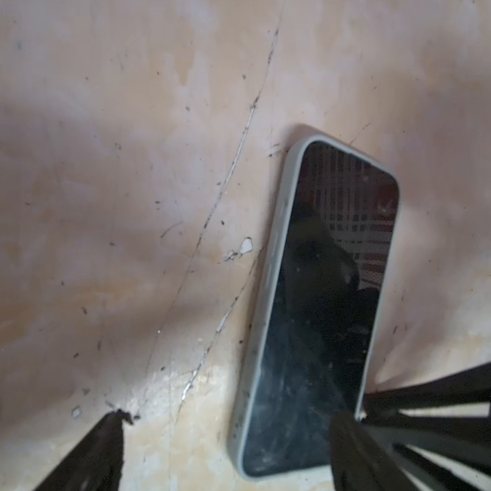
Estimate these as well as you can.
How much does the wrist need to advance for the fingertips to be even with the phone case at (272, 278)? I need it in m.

The approach depth from the fingertips to the phone case at (272, 278) is about 0.055 m.

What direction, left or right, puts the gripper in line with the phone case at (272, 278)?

Relative to the gripper, the phone case at (272, 278) is on the right.

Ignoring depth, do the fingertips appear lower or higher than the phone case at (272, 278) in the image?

The fingertips are lower in the image.

